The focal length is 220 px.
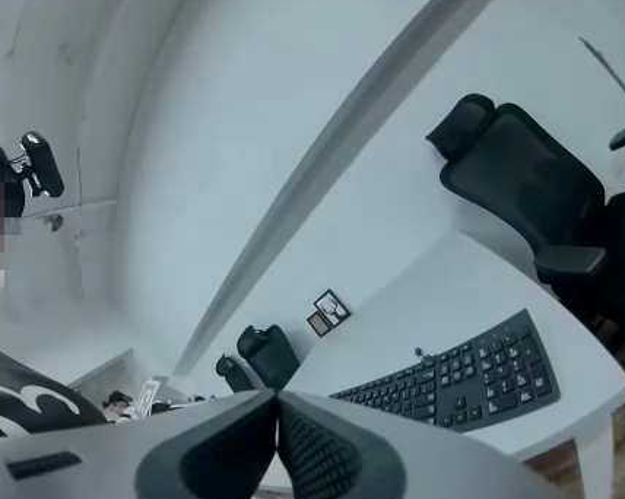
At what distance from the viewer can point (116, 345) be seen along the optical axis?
1.985m

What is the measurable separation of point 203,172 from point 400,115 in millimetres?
1124

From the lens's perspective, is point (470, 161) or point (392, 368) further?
point (470, 161)

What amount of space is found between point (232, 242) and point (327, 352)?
0.838 metres

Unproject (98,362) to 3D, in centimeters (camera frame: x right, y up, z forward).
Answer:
(-254.4, -126.5, 169.4)

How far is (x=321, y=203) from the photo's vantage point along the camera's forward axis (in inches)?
46.81

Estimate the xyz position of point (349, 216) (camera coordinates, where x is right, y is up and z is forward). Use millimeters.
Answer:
(191, 170, 1146)

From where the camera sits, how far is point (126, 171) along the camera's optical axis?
1.594m

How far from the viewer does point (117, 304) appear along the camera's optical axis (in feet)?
7.636

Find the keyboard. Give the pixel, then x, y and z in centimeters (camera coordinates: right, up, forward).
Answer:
(456, 380), at (19.3, -16.1, 23.3)

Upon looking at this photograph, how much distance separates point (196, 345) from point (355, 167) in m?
2.129

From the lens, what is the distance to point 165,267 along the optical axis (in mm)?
1639

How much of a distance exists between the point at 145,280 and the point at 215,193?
4.504ft

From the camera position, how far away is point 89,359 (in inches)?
64.53

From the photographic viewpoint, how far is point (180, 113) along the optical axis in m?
1.241

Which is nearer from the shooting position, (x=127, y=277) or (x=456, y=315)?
(x=456, y=315)

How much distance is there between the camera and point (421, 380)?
284 millimetres

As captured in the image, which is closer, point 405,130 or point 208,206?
point 405,130
